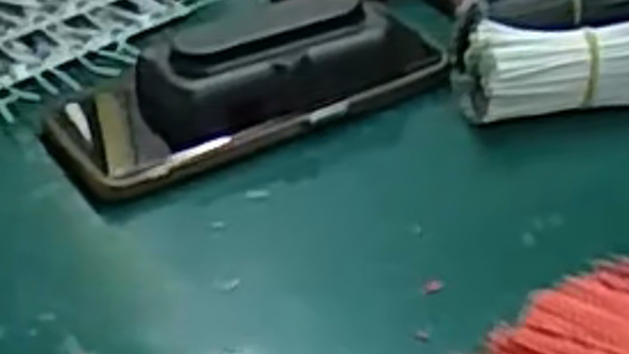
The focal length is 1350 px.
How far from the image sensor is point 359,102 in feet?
1.809

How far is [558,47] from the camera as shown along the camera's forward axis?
1.737 ft

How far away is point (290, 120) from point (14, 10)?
0.152 metres

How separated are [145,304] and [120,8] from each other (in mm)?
204

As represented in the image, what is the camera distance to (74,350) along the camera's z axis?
44.9cm

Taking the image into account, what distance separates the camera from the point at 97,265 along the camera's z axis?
49.0 centimetres

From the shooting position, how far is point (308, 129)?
0.546 m

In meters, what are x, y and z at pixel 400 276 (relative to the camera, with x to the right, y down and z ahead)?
(0.030, 0.035, 0.469)

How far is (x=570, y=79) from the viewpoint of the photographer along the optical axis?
0.528 meters

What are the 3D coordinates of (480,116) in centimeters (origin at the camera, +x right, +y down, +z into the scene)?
(6.6, -2.4, 53.9)

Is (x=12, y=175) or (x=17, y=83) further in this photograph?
(x=17, y=83)

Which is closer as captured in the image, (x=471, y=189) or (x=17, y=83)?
(x=471, y=189)

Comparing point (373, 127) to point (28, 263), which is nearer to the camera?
point (28, 263)

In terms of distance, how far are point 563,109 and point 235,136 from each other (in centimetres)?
12.9

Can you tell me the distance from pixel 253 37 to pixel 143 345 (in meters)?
0.150

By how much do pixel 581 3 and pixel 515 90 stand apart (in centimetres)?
5.9

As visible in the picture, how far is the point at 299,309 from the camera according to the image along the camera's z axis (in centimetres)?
46.0

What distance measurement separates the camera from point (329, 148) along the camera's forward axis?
54.8cm

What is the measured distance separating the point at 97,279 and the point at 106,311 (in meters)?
0.021

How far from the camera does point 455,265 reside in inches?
18.68

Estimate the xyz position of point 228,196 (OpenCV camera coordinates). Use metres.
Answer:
(-0.033, 0.008, 0.523)
